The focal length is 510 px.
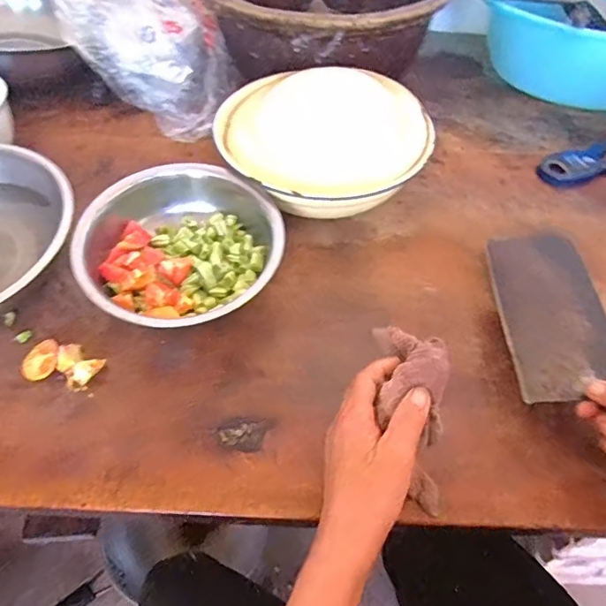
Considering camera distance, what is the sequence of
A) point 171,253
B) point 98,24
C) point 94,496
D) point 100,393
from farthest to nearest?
1. point 98,24
2. point 171,253
3. point 100,393
4. point 94,496

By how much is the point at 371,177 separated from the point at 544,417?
0.322m

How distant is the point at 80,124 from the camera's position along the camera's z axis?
0.704m

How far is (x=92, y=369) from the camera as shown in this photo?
18.62 inches

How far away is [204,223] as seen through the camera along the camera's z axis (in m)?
0.565

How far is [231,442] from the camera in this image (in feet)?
1.487

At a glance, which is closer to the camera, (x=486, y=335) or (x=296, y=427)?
(x=296, y=427)

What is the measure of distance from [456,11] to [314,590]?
1078mm

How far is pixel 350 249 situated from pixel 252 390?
204 millimetres

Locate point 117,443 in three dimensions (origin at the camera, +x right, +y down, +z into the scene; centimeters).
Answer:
(-16.4, 12.4, 44.9)

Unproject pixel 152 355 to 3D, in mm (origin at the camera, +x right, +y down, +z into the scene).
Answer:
(-148, 52, 500)

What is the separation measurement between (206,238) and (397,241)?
217 mm

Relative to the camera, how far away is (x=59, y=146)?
2.194 ft

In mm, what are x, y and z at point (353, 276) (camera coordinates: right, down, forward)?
(56, -30, 561)

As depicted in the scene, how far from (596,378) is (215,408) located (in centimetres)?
33.8

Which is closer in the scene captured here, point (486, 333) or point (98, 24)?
point (486, 333)

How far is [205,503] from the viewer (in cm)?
42.4

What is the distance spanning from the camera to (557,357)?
0.459m

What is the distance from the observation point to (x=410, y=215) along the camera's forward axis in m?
0.611

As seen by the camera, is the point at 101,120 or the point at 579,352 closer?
the point at 579,352

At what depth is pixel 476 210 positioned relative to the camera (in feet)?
2.030

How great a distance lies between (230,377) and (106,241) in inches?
8.40

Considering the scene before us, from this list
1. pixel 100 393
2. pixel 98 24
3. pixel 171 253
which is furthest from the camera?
pixel 98 24
